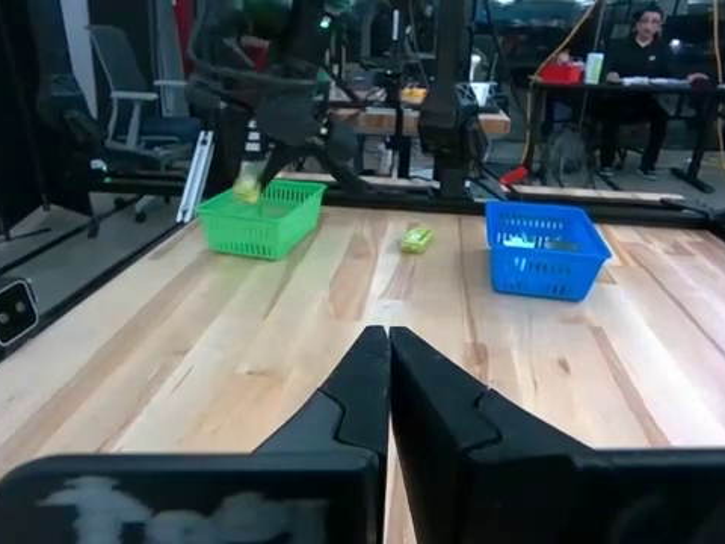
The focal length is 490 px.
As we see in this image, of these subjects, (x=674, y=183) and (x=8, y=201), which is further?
(x=674, y=183)

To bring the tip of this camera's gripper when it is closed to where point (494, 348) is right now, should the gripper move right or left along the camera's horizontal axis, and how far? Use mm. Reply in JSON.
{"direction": "right", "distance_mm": 105}

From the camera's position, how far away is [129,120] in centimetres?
271.1

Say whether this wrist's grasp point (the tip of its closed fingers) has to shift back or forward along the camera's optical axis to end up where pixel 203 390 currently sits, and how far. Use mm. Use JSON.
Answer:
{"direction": "forward", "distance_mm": 250}

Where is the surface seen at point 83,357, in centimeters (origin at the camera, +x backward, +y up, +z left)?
(-38.9, -6.9, 22.5)

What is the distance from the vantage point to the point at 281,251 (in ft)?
1.85

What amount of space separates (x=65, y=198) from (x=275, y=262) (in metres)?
2.91

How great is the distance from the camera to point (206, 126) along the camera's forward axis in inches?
28.50

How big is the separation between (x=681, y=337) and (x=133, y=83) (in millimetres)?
3024

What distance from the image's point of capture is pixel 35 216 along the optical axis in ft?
9.22

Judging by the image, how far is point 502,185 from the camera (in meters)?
0.77

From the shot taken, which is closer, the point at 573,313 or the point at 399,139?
the point at 573,313

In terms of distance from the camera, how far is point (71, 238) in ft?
8.43

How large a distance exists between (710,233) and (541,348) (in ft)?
1.45

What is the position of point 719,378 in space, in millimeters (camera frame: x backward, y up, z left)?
(-392, -84, -283)

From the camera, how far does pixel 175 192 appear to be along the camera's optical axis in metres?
0.77

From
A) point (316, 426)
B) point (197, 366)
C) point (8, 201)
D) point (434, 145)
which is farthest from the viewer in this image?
point (8, 201)

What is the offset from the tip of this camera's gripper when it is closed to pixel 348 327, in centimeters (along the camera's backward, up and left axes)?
(-33.7, -3.1, 2.1)

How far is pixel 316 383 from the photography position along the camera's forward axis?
0.37 meters

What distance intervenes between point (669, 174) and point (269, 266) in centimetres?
426.3

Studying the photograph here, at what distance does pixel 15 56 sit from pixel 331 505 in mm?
3209

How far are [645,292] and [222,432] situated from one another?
45.0cm

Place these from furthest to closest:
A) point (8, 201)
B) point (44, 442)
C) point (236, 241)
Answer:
point (8, 201) > point (236, 241) > point (44, 442)

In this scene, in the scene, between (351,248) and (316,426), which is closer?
(316,426)

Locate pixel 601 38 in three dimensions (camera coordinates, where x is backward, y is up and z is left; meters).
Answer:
(-3.262, 1.545, -1.583)

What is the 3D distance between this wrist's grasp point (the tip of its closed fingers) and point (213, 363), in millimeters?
313

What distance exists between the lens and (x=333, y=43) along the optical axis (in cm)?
48.6
